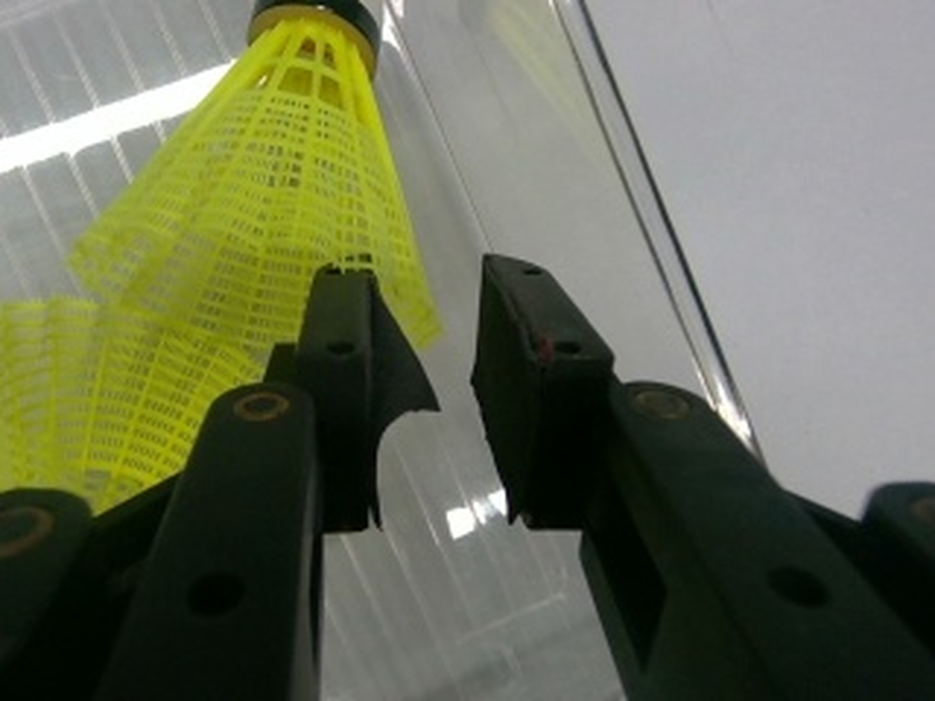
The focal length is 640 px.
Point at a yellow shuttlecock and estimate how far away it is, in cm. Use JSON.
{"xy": [264, 197], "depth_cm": 10.9}
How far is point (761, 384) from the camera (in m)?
0.17
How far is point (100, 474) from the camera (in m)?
0.12
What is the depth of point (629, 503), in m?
0.07
